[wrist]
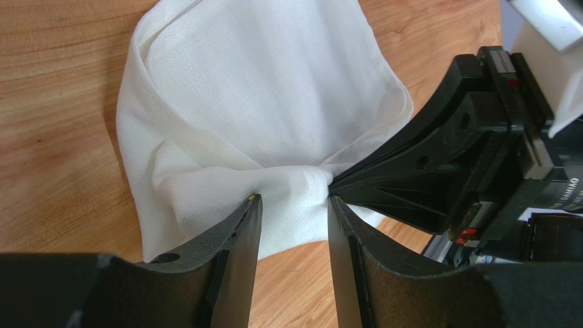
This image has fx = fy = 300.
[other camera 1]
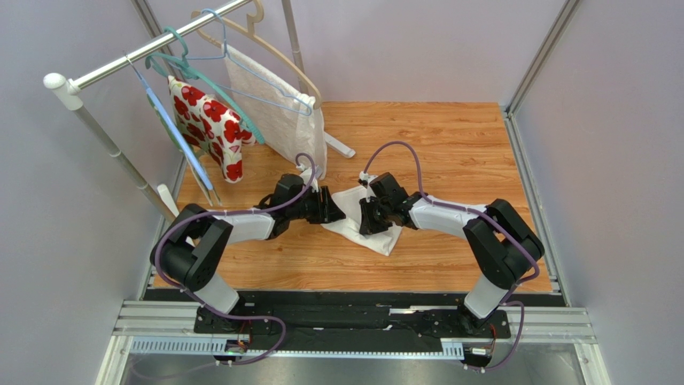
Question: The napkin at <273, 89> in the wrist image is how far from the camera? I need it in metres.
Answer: 0.194

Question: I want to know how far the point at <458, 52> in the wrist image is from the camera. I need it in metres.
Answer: 0.398

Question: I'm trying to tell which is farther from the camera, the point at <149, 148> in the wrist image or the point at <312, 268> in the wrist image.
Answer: point at <312, 268> in the wrist image

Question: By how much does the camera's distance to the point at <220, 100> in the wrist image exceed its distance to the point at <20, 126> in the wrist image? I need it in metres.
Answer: 0.055

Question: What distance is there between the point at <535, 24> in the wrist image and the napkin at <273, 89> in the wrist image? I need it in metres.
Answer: 0.134

